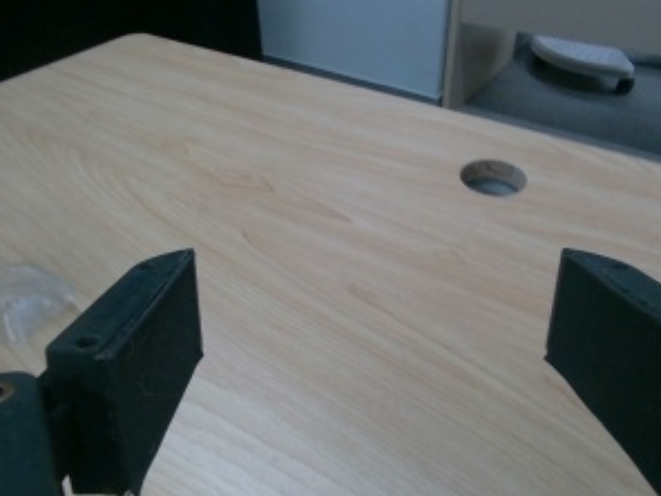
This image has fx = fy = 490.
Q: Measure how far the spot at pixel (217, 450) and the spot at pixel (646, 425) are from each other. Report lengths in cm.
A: 19.2cm
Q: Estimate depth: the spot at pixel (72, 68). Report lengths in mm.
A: 575mm
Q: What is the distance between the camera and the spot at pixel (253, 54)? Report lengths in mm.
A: 1580mm
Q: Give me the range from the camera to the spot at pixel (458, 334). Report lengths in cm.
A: 26.2cm
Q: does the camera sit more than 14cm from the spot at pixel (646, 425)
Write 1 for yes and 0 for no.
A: 0
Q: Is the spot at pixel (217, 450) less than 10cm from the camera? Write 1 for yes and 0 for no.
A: 0
